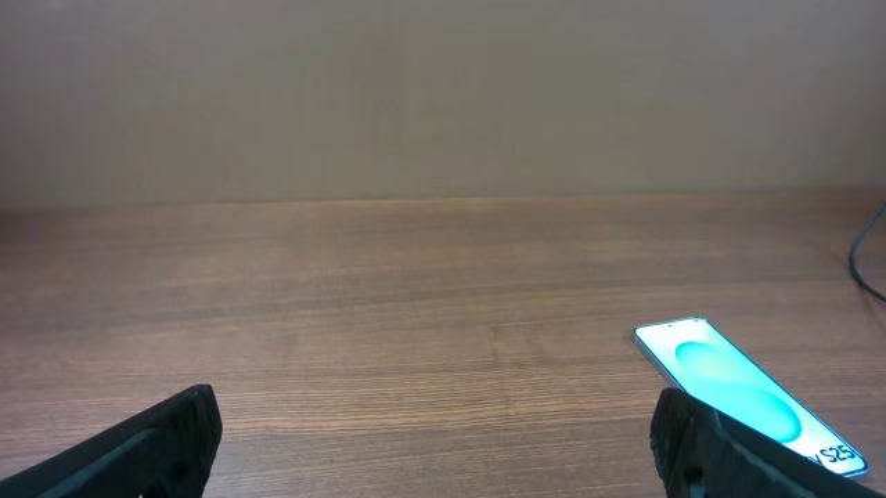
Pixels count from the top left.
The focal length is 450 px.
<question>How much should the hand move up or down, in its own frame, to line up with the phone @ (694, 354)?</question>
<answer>Shift 151 mm down.</answer>
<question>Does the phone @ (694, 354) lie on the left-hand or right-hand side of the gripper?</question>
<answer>My answer: right.</answer>
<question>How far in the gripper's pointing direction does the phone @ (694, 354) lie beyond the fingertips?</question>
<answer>203 mm along the approach axis.</answer>
